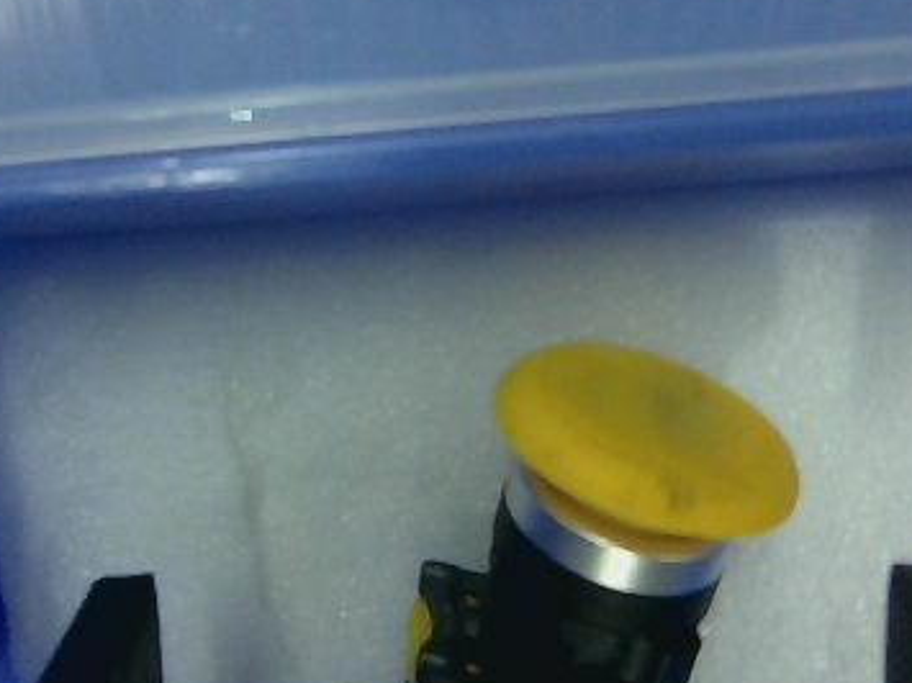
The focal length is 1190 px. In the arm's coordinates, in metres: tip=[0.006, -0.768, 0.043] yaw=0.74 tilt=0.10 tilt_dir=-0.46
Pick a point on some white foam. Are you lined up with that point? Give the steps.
White foam: pixel (245, 412)
Going straight down, the gripper lands at: (513, 598)
Offset right in the image ≈ -0.036 m
Offset up in the image ≈ 0.021 m
Image right, in the arm's axes = (cos(yaw), sin(yaw)) = (cos(0.74), sin(0.74)) = (0.738, 0.674)
Image up, in the arm's axes = (-sin(yaw), cos(yaw)) = (-0.674, 0.738)
Move = offset right · image right + offset up · image up = -0.036 · (0.738, 0.674) + 0.021 · (-0.674, 0.738) = (-0.041, -0.009) m
Goal = tip + move = (0.006, -0.768) + (-0.041, -0.009) = (-0.035, -0.777) m
Distance to move = √((-0.041)² + (-0.009)²) = 0.042 m
Lined up (within 0.02 m)? 0.042 ≥ 0.02, so no
